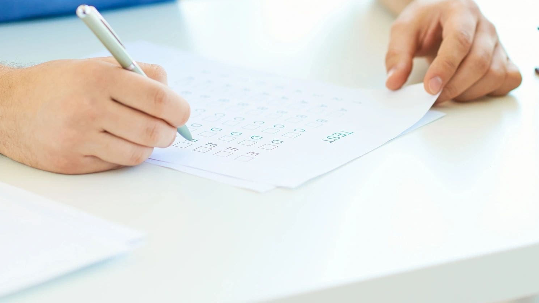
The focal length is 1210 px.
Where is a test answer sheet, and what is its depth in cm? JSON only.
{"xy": [276, 121], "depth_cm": 89.1}
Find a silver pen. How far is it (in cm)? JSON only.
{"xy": [115, 46], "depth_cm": 81.1}
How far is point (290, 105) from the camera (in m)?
0.921
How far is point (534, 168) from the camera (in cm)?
82.5
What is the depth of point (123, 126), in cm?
80.8
